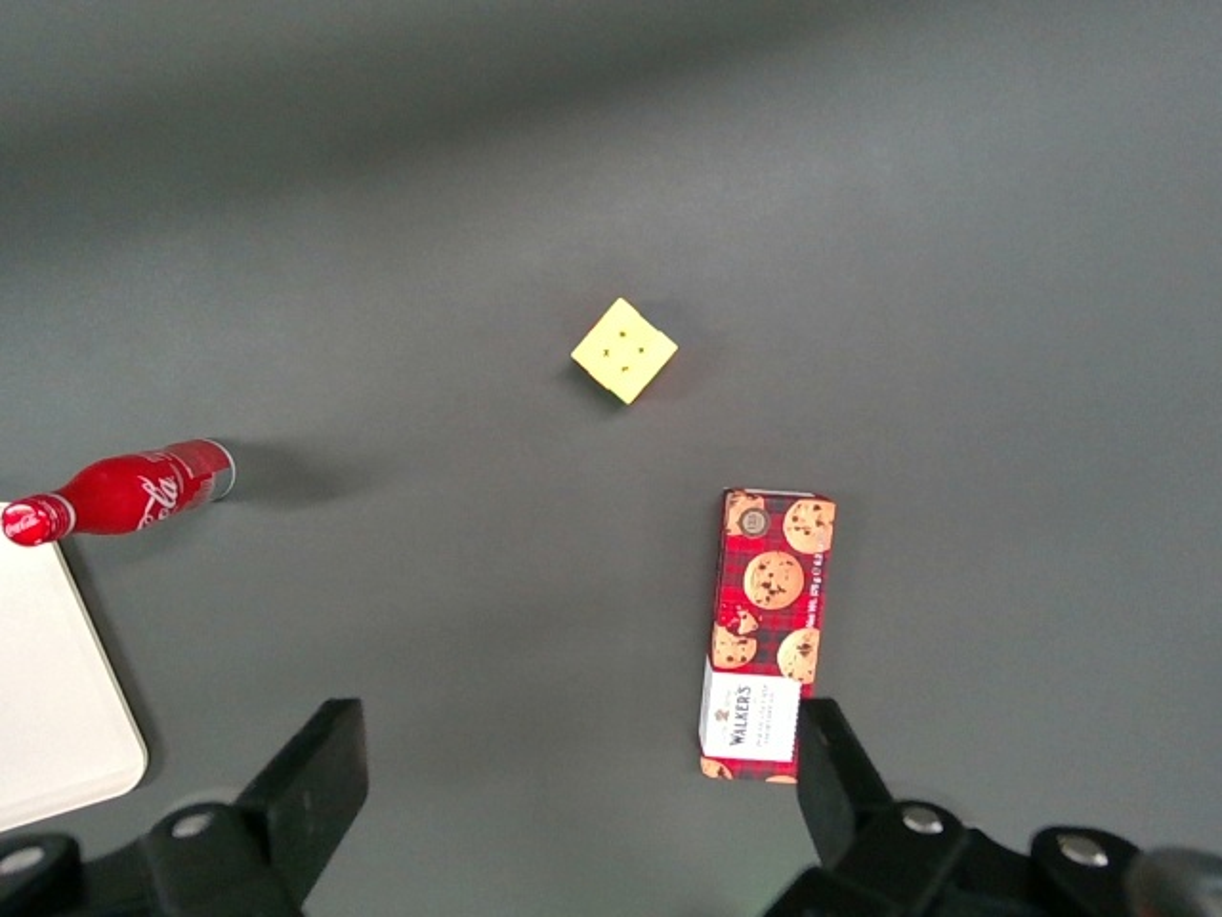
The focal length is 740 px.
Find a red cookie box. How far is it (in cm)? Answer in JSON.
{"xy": [768, 637], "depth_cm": 59.6}
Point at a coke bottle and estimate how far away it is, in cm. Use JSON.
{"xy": [125, 490], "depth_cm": 47.7}
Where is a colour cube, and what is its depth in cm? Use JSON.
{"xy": [625, 350], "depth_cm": 54.5}
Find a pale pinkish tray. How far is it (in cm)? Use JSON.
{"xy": [58, 707], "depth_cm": 62.2}
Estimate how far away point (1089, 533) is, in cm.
63.4
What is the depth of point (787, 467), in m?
0.616
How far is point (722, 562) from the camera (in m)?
0.592
